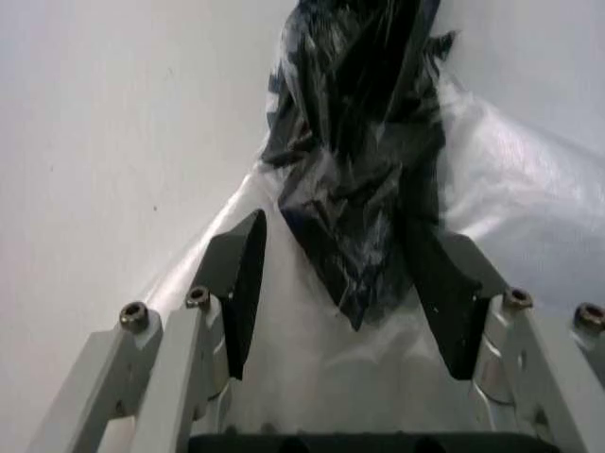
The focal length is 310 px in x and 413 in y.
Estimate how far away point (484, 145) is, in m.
0.118
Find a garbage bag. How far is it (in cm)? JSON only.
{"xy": [355, 136], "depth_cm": 11.9}
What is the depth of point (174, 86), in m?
0.182
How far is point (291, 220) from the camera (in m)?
0.129
